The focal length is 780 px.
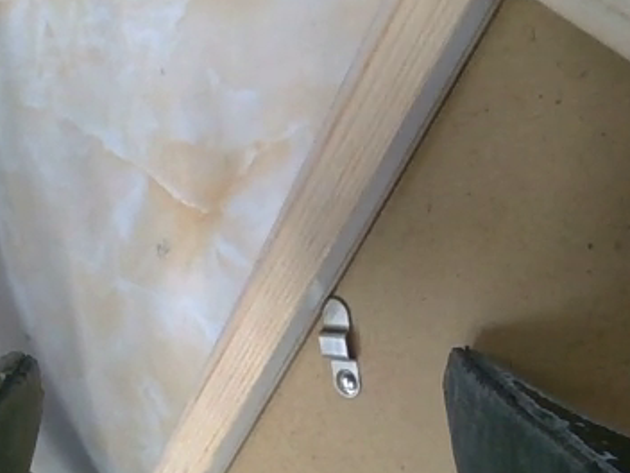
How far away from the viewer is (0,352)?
31.0 centimetres

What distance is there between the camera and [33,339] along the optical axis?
288 millimetres

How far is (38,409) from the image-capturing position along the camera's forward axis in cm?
14.3

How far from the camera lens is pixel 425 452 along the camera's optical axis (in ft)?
0.548

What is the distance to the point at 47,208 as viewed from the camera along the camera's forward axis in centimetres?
26.0

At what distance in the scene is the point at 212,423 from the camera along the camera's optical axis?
0.664 feet

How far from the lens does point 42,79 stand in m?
0.244

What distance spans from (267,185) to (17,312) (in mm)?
151

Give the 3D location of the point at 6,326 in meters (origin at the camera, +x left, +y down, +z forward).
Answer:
(0.124, 0.036, 0.301)

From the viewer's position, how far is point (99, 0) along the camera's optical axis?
21.7 centimetres

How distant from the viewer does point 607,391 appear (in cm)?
13.9

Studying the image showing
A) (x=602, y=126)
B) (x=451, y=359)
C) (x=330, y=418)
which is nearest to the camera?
(x=602, y=126)

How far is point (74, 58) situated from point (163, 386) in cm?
10.4

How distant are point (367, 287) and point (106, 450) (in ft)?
0.489

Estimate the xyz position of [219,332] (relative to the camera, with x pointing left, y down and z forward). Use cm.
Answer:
(2.7, 2.7, 21.6)

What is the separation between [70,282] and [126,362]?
35 millimetres

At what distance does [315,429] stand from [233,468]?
3.7 cm

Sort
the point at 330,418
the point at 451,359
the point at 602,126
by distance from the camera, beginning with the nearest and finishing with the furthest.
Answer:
the point at 602,126 → the point at 451,359 → the point at 330,418

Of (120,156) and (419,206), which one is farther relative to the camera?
(120,156)

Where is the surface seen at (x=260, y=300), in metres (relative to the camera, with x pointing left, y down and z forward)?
(0.013, 0.015, 0.184)

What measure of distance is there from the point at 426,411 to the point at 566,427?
0.061 meters

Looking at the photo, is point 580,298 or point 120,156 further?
point 120,156

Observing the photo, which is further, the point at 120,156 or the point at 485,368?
the point at 120,156
